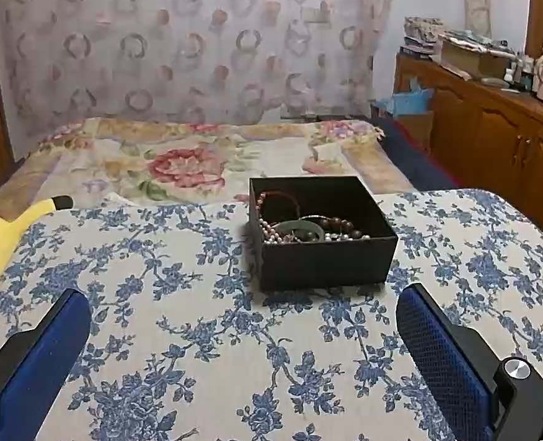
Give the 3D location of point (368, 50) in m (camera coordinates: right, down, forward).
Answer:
(0.602, -1.009, 2.090)

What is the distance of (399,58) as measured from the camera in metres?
2.152

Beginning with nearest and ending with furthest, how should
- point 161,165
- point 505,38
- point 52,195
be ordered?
1. point 52,195
2. point 161,165
3. point 505,38

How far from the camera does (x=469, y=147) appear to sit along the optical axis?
1.671 metres

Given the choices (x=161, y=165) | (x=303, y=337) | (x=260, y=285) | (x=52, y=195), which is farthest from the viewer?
(x=161, y=165)

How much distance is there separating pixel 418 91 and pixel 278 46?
835 millimetres

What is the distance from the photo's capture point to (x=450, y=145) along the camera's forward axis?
5.952 ft

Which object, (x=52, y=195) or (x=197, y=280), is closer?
(x=197, y=280)

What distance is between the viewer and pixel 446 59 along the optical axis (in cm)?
176.2

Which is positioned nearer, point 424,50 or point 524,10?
point 524,10

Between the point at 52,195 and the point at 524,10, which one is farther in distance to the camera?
the point at 524,10

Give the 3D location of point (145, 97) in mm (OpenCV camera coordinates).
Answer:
(-714, -693, 2000)

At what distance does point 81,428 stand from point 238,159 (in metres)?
1.102

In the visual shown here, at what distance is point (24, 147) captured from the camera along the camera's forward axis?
1.975 metres

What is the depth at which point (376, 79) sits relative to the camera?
7.381ft

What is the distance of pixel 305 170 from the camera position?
1216 millimetres

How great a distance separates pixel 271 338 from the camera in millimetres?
306

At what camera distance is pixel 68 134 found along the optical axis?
1.230 meters

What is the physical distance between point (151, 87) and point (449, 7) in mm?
1978

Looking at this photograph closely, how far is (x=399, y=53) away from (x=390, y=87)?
0.238m

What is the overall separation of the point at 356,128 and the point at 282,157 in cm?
43.6

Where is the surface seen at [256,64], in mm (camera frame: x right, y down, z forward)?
(-76, -882, 2045)

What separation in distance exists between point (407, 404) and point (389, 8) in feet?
7.618
